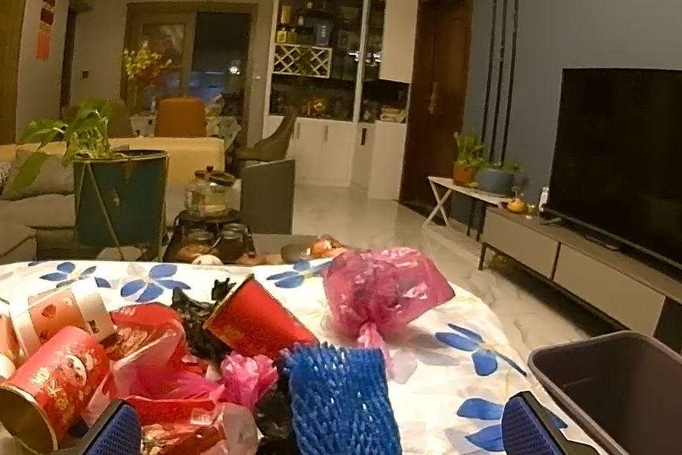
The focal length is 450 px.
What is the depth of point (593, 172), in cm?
191.5
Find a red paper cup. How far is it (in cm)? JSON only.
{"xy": [46, 395], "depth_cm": 23.3}
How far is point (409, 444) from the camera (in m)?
0.308
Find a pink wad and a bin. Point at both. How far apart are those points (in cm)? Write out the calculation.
Pink wad: pixel (378, 290), depth ≈ 42.1 cm
Bin: pixel (645, 405), depth ≈ 48.4 cm
Difference across the image ≈ 43.3 cm
Depth difference = 48.4 - 42.1 = 6.3 cm
Total distance = √(difference across the image² + depth difference²) = √(43.3² + 6.3²) = 43.8 cm
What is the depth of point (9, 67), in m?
2.523
